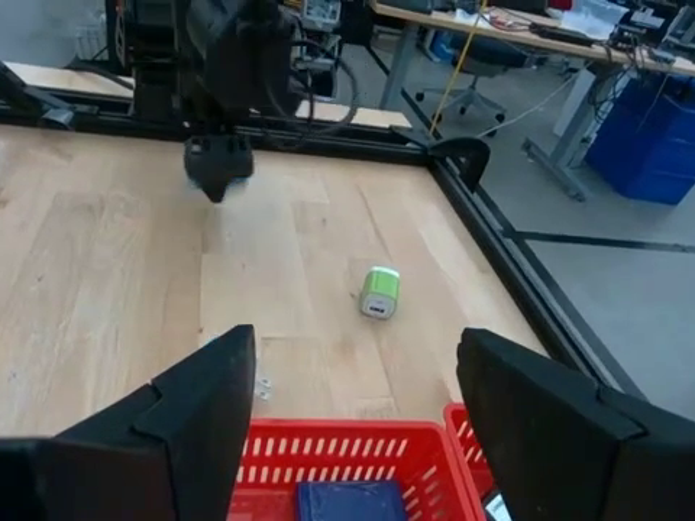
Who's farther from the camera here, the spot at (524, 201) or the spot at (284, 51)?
the spot at (524, 201)
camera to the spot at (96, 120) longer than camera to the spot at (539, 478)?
yes
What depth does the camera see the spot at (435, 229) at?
roughly 53.7 centimetres
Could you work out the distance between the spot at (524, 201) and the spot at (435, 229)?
roughly 214.7 centimetres
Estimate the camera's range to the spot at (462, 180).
roughly 65.4 centimetres
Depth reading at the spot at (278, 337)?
roughly 36.1 centimetres
